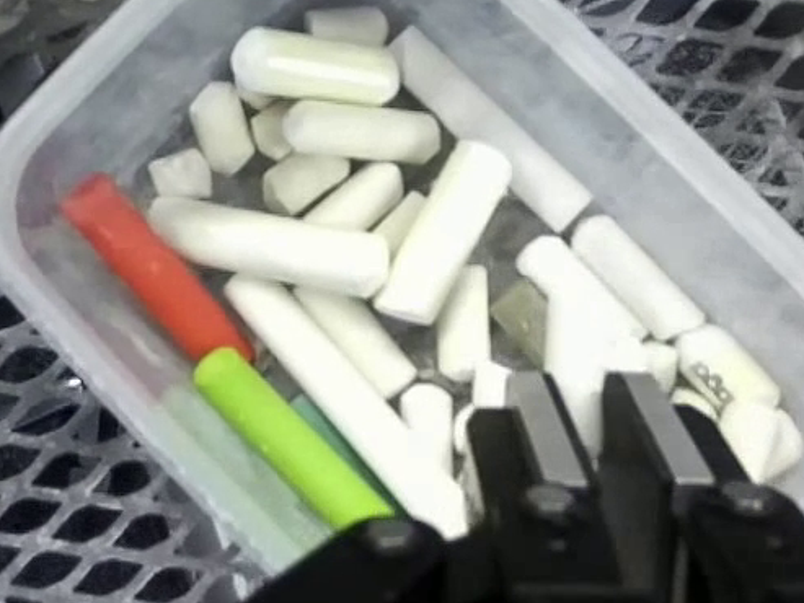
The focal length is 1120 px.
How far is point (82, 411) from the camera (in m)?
0.212
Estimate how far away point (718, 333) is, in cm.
19.8
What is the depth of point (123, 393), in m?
0.164
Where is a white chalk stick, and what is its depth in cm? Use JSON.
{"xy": [225, 238], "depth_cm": 19.4}
